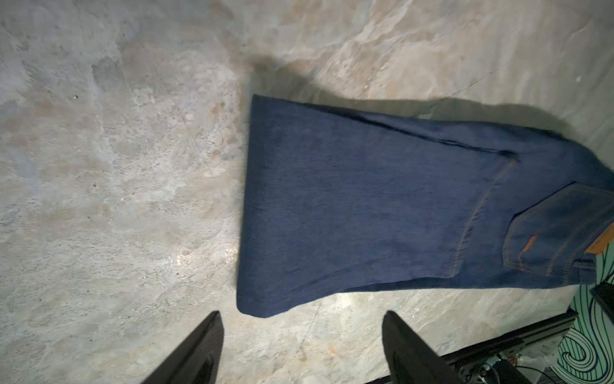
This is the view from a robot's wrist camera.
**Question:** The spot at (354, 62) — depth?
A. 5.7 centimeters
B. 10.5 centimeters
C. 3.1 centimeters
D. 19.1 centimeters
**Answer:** D. 19.1 centimeters

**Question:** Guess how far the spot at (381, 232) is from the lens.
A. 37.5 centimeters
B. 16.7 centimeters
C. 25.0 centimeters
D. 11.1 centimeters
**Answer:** C. 25.0 centimeters

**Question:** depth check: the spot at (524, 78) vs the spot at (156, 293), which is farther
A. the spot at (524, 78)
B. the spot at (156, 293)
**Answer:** A. the spot at (524, 78)

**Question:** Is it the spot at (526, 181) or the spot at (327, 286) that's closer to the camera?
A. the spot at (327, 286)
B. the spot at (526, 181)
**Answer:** A. the spot at (327, 286)

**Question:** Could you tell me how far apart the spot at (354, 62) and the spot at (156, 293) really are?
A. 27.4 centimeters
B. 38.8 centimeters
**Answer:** A. 27.4 centimeters

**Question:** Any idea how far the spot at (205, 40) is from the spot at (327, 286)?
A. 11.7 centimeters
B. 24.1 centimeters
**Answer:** B. 24.1 centimeters

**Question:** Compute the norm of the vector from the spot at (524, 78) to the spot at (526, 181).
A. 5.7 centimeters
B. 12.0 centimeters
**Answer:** B. 12.0 centimeters

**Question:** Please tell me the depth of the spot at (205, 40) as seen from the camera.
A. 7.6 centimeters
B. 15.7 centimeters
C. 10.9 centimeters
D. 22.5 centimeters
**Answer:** B. 15.7 centimeters

